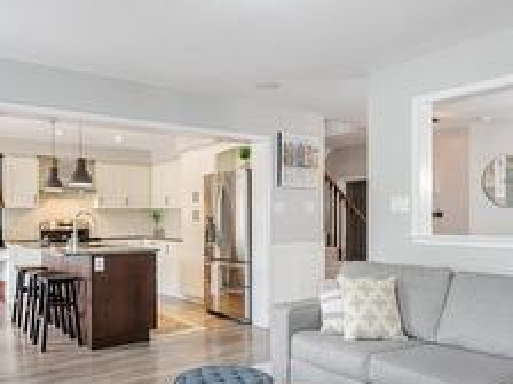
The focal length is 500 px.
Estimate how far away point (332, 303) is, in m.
3.36
